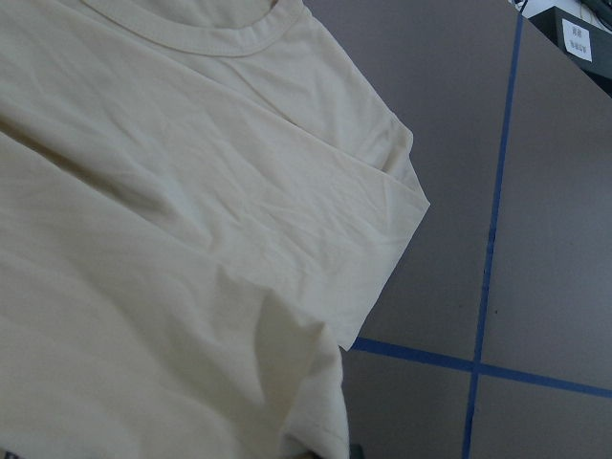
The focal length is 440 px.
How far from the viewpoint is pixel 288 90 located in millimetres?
326

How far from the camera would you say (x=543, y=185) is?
508mm

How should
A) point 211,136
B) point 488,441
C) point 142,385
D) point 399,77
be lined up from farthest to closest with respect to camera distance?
point 488,441 → point 399,77 → point 211,136 → point 142,385

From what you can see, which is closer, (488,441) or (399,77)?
(399,77)

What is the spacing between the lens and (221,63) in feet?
0.978

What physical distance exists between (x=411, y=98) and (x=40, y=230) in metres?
0.310

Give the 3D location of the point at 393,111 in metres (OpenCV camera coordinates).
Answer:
(0.075, -0.105, 0.385)

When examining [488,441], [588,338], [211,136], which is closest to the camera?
[211,136]

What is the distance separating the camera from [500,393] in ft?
1.430

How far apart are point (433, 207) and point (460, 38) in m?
0.180

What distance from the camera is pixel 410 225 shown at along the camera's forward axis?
375 mm

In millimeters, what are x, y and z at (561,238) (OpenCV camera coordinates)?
(300, 8, 522)

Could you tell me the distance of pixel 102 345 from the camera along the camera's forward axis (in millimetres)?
243

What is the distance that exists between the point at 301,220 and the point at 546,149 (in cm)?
35.8

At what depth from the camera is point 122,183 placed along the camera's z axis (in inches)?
9.94

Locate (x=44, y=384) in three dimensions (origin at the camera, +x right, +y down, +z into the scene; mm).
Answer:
(-133, 77, 224)

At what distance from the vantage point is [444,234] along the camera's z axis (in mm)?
408

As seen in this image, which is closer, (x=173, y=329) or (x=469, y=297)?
(x=173, y=329)

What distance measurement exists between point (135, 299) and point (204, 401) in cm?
7.3

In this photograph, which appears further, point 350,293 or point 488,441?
point 488,441

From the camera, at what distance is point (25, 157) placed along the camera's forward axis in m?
0.229

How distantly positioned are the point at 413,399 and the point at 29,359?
283mm

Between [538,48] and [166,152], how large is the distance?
0.472 m
